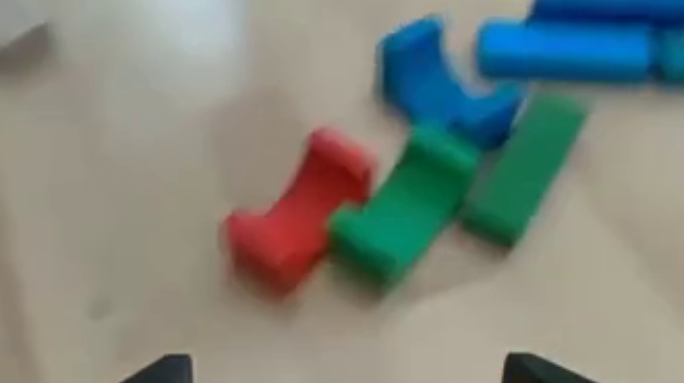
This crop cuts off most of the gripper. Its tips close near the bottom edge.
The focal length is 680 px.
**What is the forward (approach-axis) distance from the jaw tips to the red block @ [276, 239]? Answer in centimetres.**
14.6

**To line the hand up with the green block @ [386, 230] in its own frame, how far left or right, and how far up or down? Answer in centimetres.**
right: 2.6 and down: 2.4

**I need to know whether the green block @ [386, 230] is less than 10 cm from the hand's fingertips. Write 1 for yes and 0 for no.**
0

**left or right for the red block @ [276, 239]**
left

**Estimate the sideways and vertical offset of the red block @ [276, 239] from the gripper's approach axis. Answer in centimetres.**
left: 1.7 and down: 2.4

